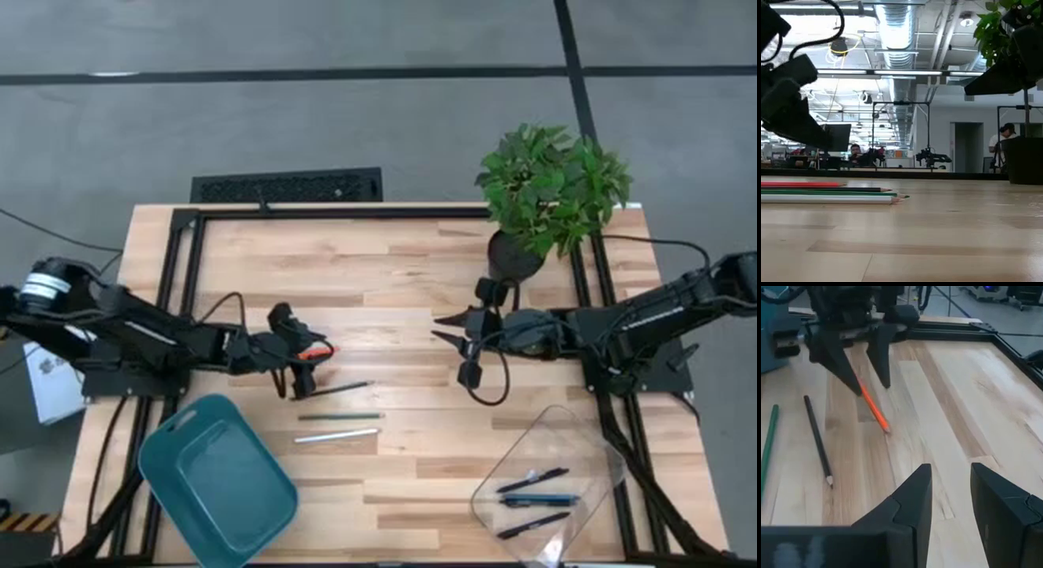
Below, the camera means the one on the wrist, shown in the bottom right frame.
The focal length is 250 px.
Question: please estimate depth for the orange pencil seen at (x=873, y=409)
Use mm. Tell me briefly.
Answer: The depth is 387 mm.

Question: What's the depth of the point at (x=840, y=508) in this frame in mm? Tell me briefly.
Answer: Close to 265 mm.

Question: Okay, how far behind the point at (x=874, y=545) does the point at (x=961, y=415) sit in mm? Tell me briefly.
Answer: 366 mm behind.

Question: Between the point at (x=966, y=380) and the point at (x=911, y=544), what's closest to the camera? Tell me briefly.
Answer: The point at (x=911, y=544) is nearer.

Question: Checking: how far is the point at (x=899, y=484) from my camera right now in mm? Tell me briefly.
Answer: I'd estimate 292 mm.

